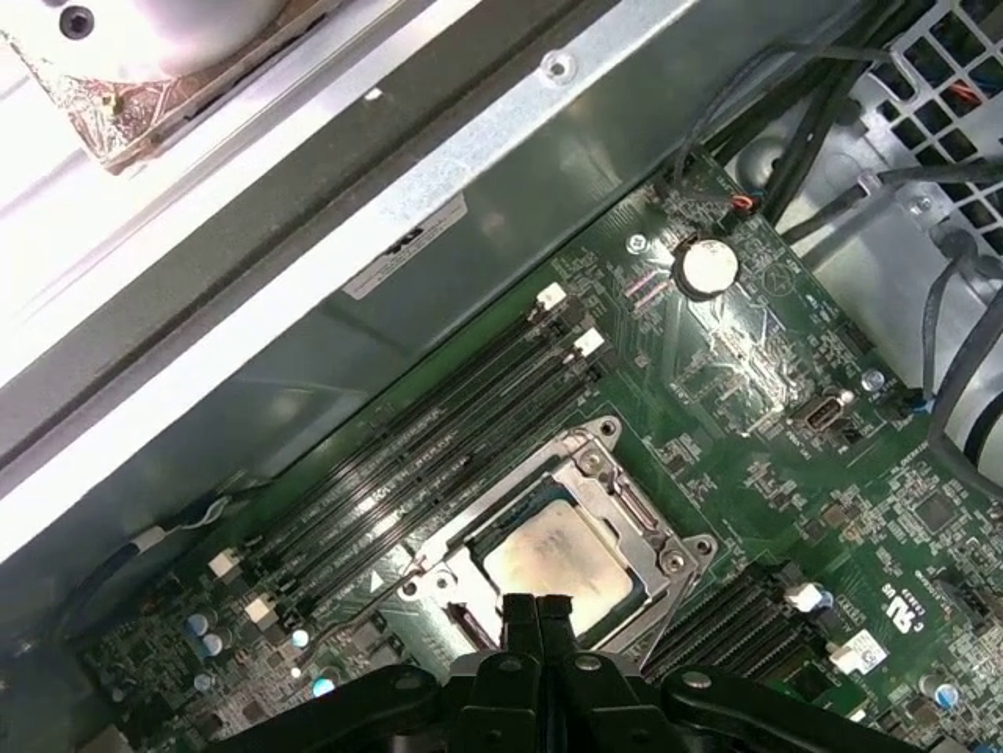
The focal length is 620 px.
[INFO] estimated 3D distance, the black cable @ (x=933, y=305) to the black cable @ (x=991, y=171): 0.051 m
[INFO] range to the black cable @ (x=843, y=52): 0.216 m
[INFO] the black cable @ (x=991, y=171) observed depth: 0.212 m
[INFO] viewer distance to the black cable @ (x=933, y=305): 0.241 m
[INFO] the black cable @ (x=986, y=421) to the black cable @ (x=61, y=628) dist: 0.321 m
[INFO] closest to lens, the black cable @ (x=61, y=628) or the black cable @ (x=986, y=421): The black cable @ (x=61, y=628)
